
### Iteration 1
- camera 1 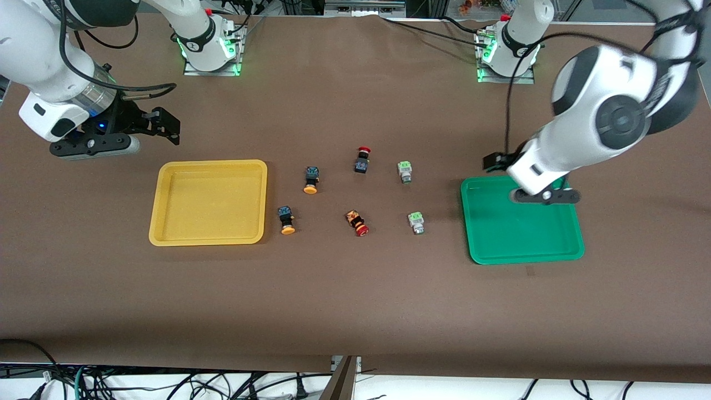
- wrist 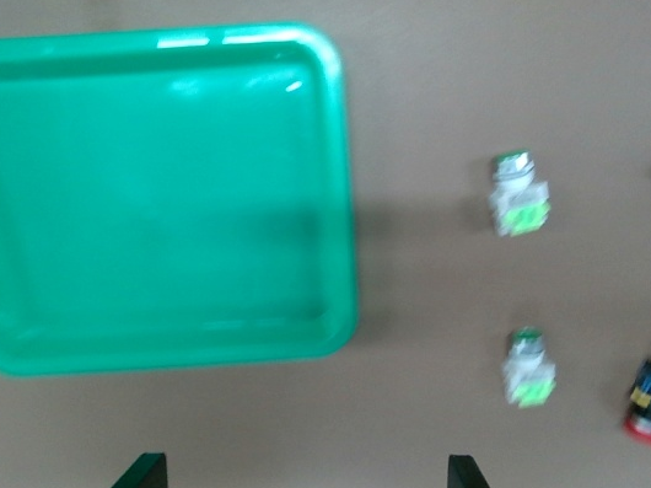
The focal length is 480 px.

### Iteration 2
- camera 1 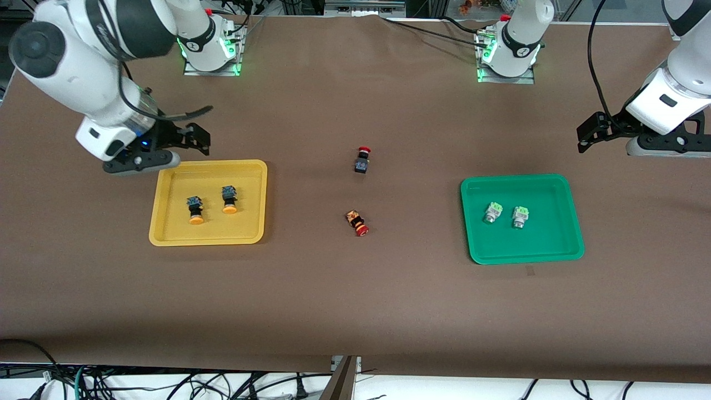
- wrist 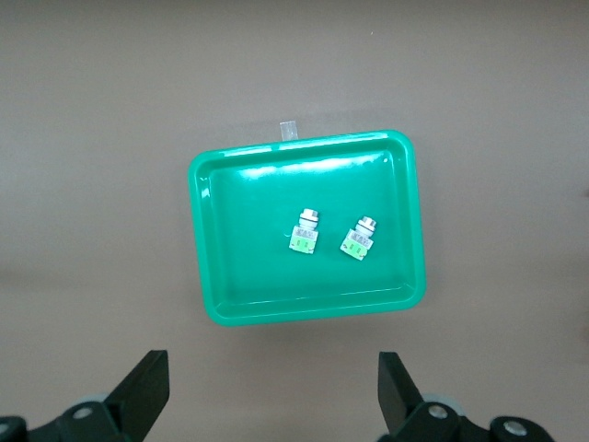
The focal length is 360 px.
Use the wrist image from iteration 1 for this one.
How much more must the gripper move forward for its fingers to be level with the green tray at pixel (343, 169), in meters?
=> 0.219
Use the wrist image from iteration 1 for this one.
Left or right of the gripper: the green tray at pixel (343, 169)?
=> right
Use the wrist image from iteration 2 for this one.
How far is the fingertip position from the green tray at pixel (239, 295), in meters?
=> 0.407
